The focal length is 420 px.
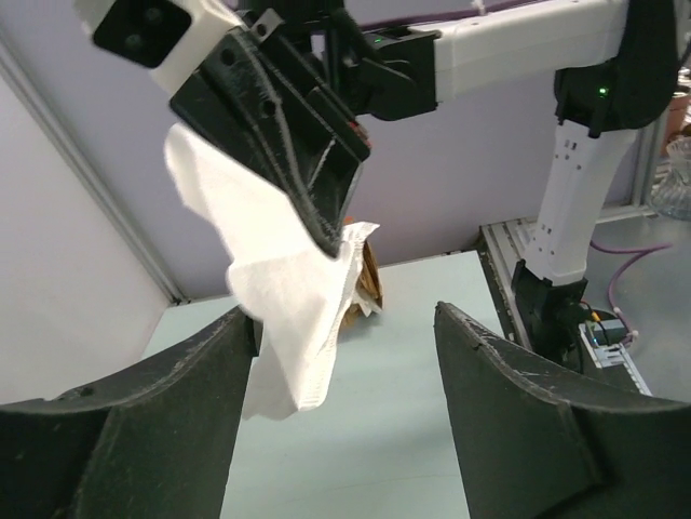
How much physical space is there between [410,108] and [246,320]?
0.250m

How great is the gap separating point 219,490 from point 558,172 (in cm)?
47.3

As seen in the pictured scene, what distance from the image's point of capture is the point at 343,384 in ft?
2.231

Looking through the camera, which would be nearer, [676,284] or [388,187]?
[676,284]

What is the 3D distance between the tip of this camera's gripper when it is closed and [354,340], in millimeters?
609

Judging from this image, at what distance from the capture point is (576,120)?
427 millimetres

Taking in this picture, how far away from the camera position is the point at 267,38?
0.232 metres

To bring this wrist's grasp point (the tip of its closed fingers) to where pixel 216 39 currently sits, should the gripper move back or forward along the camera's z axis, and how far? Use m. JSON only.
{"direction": "forward", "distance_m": 0.075}

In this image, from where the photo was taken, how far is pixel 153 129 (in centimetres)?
78.6

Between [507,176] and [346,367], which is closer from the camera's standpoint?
[346,367]

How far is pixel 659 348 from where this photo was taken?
58.0cm

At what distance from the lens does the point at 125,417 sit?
65mm

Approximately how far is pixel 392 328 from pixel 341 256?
56.5 centimetres

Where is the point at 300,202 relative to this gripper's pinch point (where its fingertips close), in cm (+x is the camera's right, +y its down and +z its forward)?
(-2.2, -4.7, 5.5)

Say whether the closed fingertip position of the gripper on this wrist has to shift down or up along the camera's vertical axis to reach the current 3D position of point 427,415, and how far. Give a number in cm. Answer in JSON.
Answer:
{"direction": "down", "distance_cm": 20.0}

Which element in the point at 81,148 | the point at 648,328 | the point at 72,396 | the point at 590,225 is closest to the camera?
the point at 72,396

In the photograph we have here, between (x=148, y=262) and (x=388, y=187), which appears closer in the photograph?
(x=388, y=187)

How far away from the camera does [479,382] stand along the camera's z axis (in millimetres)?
100

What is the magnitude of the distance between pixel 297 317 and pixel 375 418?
0.524 m

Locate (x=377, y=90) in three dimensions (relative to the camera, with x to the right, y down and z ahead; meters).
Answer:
(0.021, -0.128, 0.312)

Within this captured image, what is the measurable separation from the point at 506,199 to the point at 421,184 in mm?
178

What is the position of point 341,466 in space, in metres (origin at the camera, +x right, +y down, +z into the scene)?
(-0.010, 0.279, 0.575)

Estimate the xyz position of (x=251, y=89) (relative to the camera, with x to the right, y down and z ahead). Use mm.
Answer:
(-51, -91, 220)

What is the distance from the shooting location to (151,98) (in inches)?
29.55

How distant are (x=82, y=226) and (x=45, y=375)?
0.287 metres

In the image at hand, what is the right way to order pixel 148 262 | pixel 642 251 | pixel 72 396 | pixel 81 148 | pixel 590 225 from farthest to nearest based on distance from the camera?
pixel 148 262, pixel 81 148, pixel 642 251, pixel 590 225, pixel 72 396

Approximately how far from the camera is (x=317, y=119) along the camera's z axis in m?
0.243
